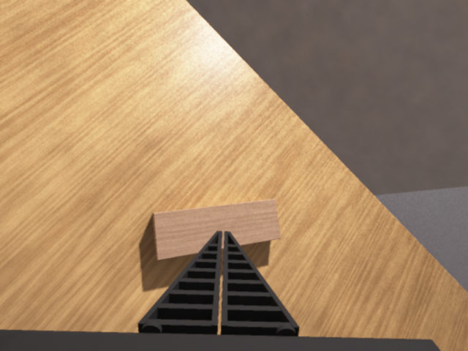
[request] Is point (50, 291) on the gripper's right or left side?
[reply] Left.
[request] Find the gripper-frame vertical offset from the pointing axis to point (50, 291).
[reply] 8.8 centimetres down.
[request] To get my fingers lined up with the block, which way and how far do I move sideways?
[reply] 1.8 centimetres left.
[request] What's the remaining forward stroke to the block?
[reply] 10.4 centimetres.
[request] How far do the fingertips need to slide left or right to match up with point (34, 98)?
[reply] 16.8 centimetres left.
